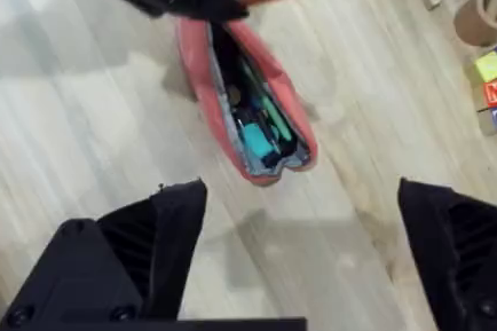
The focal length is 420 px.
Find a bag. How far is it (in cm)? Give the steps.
Pixel: (247, 99)
Opposite edges: (202, 111), (286, 75)
Apparent size = √((286 - 202)² + (111 - 75)²) = 91 px
True size ≈ 9.3 cm
Distance from the camera = focal length × true size / apparent size = 420 × 9.3 / 91 = 42.9 cm
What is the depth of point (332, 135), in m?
0.51
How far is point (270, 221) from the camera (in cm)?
49.6
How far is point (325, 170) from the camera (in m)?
0.51
